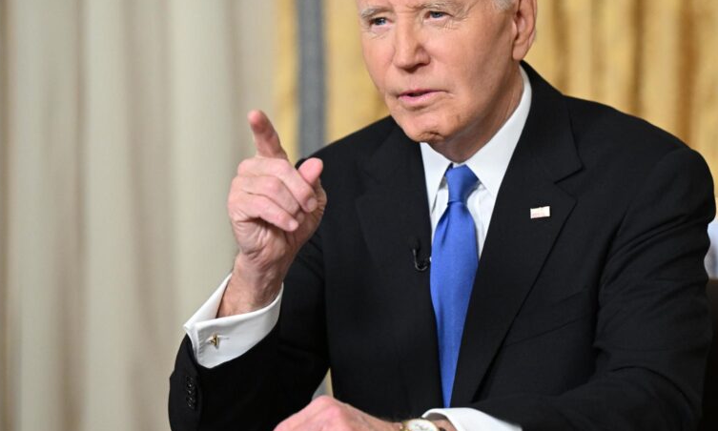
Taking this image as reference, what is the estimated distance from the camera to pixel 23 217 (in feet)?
27.6

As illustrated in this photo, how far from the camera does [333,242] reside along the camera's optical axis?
4.84 metres

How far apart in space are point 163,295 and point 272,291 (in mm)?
4238

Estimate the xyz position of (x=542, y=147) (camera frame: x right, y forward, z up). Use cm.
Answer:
(36, 458, 13)

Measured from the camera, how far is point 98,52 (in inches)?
329

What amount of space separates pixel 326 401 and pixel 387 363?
1.48m

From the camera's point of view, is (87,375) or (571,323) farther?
(87,375)

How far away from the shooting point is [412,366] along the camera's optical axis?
4.46 meters

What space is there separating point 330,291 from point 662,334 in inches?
41.0

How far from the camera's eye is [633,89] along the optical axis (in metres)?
8.06

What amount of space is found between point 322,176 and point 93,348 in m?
3.41

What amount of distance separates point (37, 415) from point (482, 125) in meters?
4.17

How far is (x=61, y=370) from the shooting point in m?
8.40

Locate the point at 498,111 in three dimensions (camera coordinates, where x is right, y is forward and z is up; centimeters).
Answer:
(27, 462, 21)

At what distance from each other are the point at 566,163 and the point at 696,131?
3.57m

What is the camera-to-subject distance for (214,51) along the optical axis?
8.27m

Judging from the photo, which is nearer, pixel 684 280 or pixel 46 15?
pixel 684 280

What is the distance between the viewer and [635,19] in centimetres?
805

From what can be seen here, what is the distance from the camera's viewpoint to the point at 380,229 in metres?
4.68

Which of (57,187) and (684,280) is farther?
(57,187)

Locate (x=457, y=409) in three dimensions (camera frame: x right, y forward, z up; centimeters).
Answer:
(14, 326, -27)
